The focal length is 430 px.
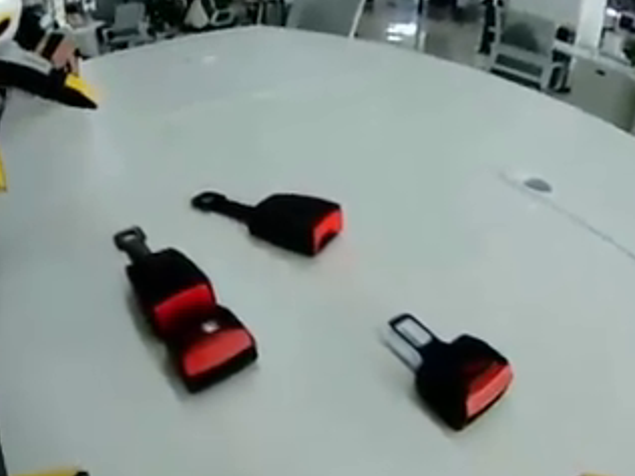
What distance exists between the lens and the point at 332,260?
353mm

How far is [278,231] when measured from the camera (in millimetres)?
350

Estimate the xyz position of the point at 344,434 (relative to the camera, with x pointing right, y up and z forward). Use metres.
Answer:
(0.016, -0.110, 0.221)

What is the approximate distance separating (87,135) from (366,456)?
0.668 meters

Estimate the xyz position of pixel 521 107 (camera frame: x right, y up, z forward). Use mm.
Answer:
(438, 295, 820)

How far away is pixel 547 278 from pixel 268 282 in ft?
0.808

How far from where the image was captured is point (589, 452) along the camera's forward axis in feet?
0.661

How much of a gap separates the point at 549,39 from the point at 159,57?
8.345ft

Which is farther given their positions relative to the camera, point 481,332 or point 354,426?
point 481,332

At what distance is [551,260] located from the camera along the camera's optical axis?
0.365m

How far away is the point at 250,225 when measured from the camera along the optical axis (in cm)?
37.7

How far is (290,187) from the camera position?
0.456 metres

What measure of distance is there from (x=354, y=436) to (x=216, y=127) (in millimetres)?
521

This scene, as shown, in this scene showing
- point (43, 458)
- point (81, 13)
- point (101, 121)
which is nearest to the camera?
point (43, 458)

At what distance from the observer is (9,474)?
0.176 m

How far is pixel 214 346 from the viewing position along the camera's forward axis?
0.240 meters

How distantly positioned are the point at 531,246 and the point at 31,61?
0.511 metres

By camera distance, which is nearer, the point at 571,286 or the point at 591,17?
the point at 571,286

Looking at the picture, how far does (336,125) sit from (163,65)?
2.415 feet

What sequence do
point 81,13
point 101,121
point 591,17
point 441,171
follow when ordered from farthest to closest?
1. point 81,13
2. point 591,17
3. point 101,121
4. point 441,171

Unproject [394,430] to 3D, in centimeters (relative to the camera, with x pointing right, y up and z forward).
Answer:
(4.5, -11.0, 22.3)

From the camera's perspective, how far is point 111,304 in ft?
0.993

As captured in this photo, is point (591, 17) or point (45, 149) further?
point (591, 17)
